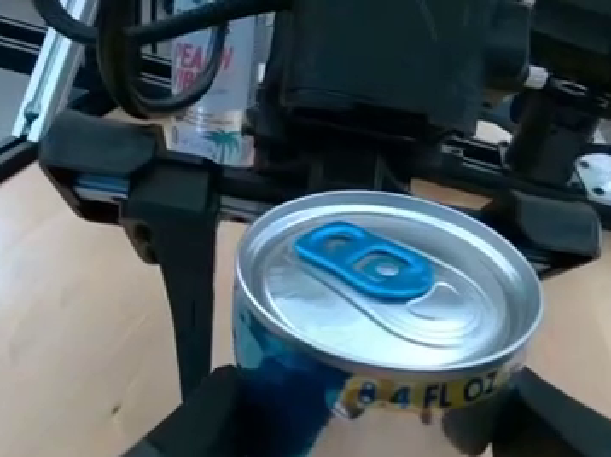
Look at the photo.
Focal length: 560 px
How far should the end effector advance along its axis to be level with the can seen at (207, 135)?
Answer:
28.9 cm
How much lateral travel brings the tool tip in line with the can seen at (207, 135)?
Answer:
left 7.9 cm
In the picture from the camera on the wrist, what's the up/down difference between the canned beverage seen at (389, 304) and the gripper's direction line?
Answer:
up 2.6 cm
The canned beverage seen at (389, 304) — depth?
Answer:
8.5 cm
